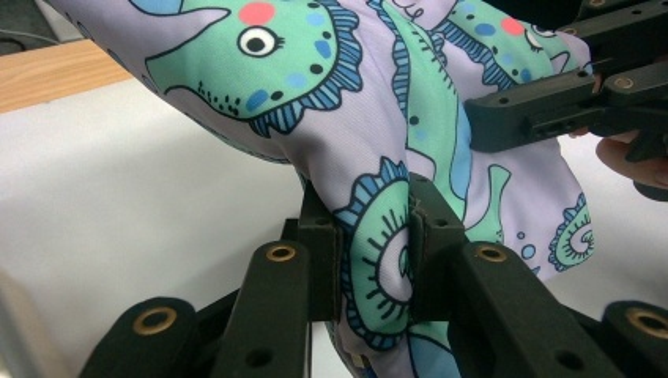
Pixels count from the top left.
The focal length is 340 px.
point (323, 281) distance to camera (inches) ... 3.0
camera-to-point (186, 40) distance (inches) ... 2.9
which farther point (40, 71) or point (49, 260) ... point (40, 71)
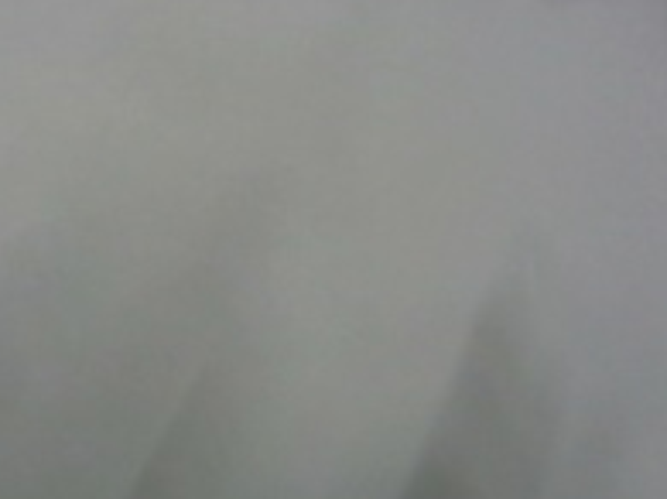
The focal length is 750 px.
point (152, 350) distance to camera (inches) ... 5.4
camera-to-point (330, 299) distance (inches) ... 5.8
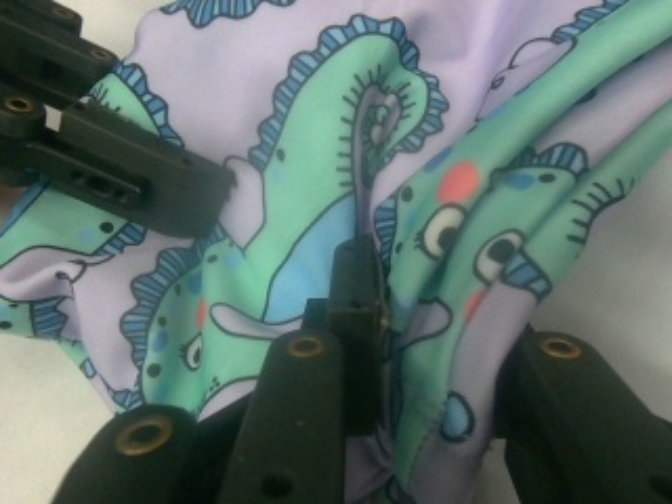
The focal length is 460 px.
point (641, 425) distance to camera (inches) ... 2.1
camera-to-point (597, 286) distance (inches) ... 4.1
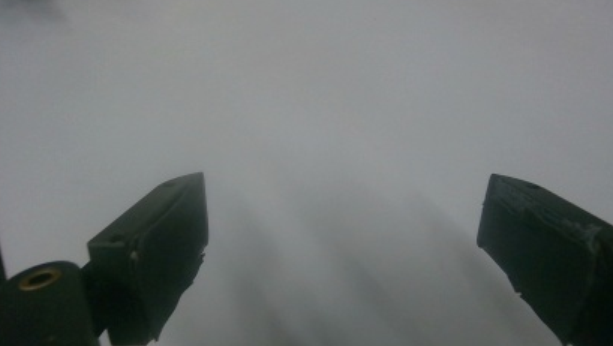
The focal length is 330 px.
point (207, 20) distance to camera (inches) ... 9.9
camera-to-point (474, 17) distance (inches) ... 10.1
